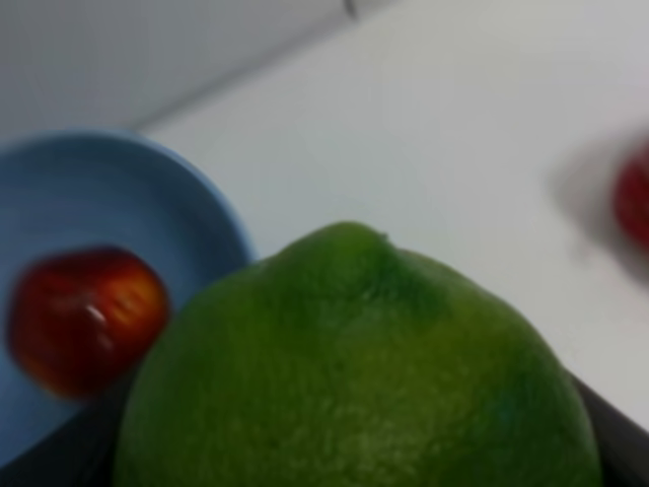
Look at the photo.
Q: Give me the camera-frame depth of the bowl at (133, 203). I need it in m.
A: 0.319
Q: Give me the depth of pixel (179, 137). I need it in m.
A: 0.364
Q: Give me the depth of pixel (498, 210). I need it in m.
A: 0.323
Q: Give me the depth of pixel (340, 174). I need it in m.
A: 0.342
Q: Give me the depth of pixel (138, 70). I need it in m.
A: 0.341
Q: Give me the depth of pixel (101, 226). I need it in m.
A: 0.332
